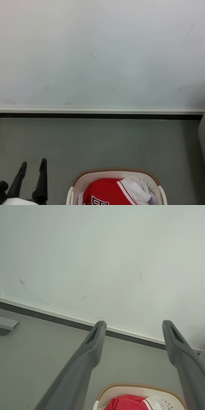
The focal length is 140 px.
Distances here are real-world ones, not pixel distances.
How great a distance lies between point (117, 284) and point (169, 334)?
52.9 centimetres

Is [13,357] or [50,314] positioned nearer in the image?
[13,357]

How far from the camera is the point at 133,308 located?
0.651 metres

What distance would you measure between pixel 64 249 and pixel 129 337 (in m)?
0.517

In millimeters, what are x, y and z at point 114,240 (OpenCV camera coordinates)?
(44, -242, 511)

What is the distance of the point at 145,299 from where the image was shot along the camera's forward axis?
24.09 inches

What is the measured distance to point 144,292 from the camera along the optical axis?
59.4 cm

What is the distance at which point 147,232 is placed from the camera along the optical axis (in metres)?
0.471

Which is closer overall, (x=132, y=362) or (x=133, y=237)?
(x=133, y=237)

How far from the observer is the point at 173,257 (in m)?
0.494

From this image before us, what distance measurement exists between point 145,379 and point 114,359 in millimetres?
169

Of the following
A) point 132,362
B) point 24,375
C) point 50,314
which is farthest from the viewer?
point 50,314

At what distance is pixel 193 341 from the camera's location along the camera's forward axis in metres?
0.698

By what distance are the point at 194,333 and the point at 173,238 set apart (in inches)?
19.98

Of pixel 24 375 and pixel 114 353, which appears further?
pixel 114 353

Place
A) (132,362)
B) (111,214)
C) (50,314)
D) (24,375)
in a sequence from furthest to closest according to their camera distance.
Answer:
(50,314), (132,362), (24,375), (111,214)

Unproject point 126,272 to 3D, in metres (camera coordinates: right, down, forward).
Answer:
(0.096, -0.144, 0.563)

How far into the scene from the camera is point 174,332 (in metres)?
0.084

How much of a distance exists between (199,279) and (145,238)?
28.0 cm

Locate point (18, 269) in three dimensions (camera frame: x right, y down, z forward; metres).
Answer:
(-0.340, -0.157, 0.648)

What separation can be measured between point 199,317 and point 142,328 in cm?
29.2

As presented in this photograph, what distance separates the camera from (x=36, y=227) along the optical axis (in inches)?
21.37

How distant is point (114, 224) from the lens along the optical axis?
1.582ft
